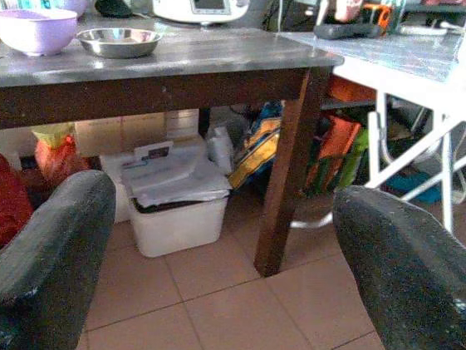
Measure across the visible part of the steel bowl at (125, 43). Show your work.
Physical size ≈ 13.3 cm
Opposite edges: (81, 43), (157, 43)
Size in the image = 157 − 81 = 76 px
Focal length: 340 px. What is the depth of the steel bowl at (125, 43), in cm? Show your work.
Depth = focal length × physical size ÷ size in the image = 340 × 13.3 ÷ 76 = 59.5 cm
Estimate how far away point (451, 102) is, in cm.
54.7
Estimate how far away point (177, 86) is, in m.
0.618
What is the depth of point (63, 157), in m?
1.122
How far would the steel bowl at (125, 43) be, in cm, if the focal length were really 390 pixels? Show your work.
Depth = focal length × physical size ÷ size in the image = 390 × 13.3 ÷ 76 = 68.2 cm
